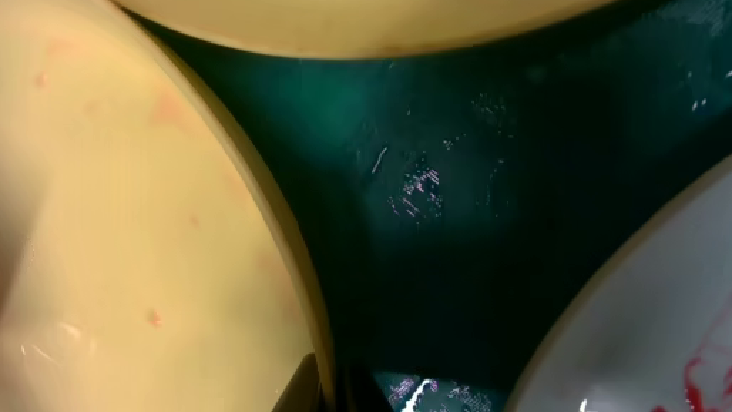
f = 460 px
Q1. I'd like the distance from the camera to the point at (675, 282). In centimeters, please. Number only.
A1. 7.8

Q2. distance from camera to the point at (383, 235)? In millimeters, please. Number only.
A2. 97

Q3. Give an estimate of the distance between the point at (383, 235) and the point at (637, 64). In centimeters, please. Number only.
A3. 5.3

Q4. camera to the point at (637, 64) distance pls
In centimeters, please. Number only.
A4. 7.8

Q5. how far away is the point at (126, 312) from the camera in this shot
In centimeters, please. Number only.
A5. 11.8

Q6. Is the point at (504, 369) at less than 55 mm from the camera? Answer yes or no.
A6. no

